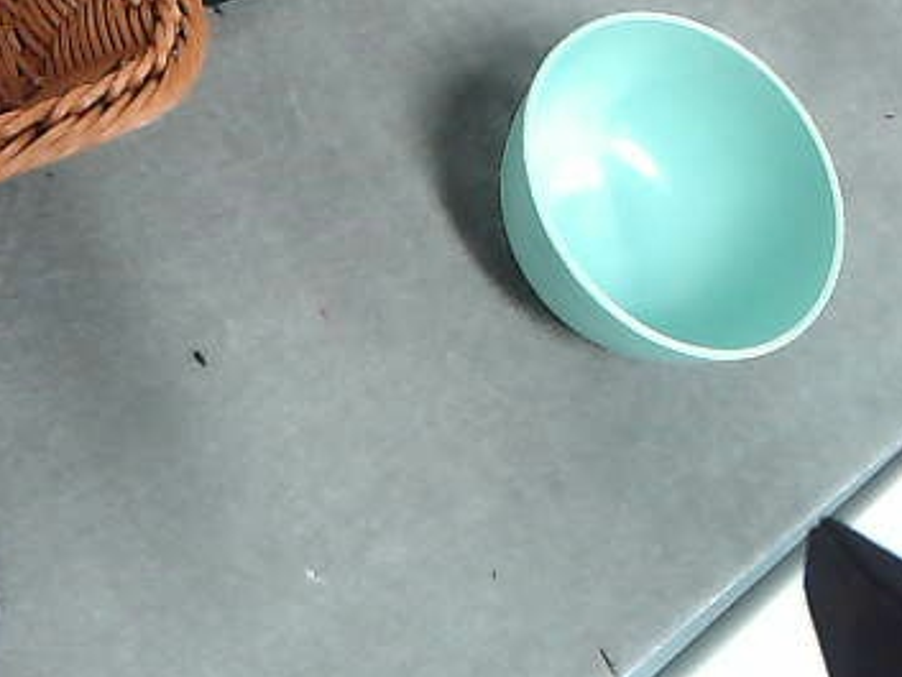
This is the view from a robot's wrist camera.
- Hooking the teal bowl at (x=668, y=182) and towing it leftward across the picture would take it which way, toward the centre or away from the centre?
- Toward the centre
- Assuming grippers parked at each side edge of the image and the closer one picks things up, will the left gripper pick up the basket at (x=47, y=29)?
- Yes
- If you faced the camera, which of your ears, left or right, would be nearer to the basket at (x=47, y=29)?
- Right
